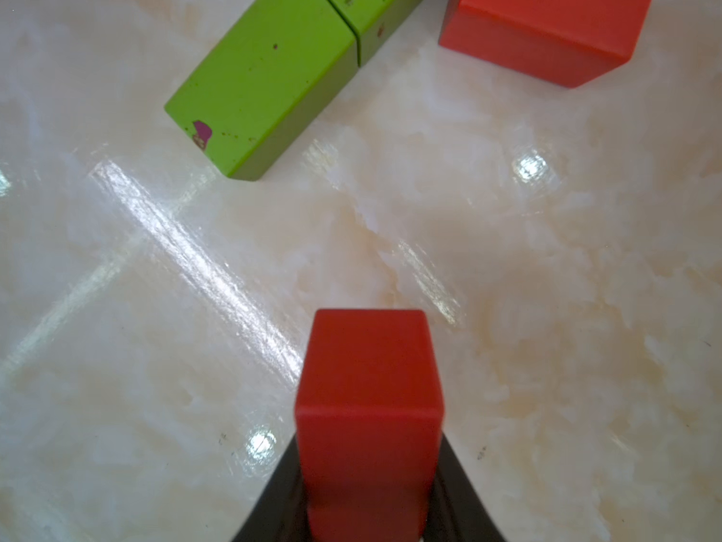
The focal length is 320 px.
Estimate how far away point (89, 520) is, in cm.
16.4
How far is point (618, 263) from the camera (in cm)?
15.3
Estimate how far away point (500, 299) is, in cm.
15.3
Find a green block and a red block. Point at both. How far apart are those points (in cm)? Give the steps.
Green block: pixel (283, 62), depth ≈ 10.5 cm
Red block: pixel (557, 28), depth ≈ 10.5 cm
Gap in the image plane ≈ 9.0 cm
Depth gap = 10.5 − 10.5 = 0.0 cm
Straight-line distance = √(gap in the image plane² + depth gap²) = √(9.0² + 0.0²) = 9.0 cm
